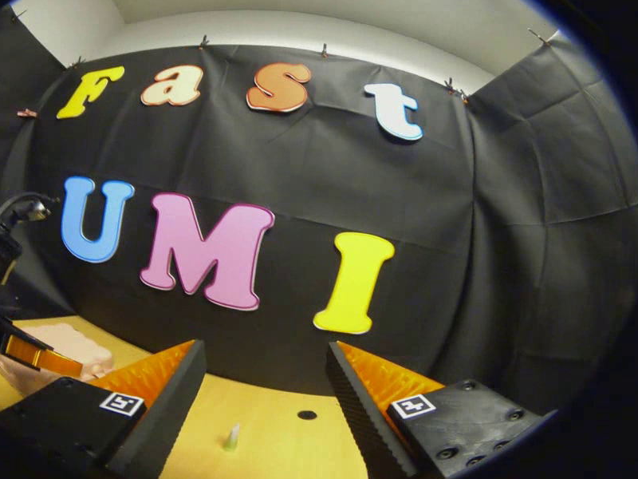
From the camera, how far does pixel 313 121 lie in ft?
2.202

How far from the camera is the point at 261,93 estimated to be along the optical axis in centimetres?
67.0

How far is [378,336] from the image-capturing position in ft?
2.177

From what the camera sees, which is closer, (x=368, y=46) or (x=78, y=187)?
(x=78, y=187)

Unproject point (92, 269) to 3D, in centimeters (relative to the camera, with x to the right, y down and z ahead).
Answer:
(-75.5, 13.1, 60.6)

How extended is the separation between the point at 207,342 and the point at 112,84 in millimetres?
1234

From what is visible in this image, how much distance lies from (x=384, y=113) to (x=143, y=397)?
836 mm

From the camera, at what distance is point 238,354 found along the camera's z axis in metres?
0.654

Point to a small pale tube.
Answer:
(232, 437)

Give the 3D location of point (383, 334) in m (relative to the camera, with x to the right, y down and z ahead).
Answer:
(0.195, 0.302, 0.664)

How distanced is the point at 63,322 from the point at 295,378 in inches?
36.72

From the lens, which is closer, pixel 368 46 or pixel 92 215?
pixel 92 215

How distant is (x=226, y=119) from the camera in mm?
656

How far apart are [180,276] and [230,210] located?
0.844 feet

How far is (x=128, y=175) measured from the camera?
62.2cm

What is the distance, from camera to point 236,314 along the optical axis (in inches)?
25.36

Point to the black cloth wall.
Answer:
[512, 253]

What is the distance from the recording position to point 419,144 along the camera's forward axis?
0.682m
